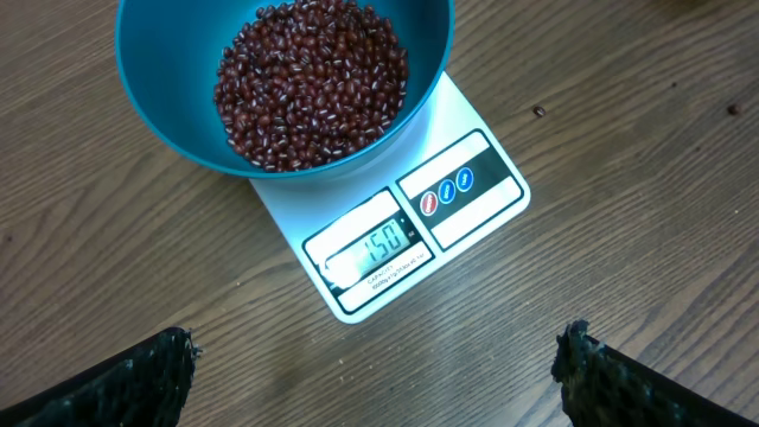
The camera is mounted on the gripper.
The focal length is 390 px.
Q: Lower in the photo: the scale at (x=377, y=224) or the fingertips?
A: the fingertips
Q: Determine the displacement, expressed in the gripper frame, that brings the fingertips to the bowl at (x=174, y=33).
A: left 11.7 centimetres, up 6.9 centimetres, forward 16.9 centimetres
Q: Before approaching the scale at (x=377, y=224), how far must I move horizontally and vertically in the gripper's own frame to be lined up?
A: left 0.2 centimetres, down 4.4 centimetres
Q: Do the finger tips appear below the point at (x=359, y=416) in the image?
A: no
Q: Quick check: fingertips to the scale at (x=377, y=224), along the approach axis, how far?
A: around 15.1 centimetres
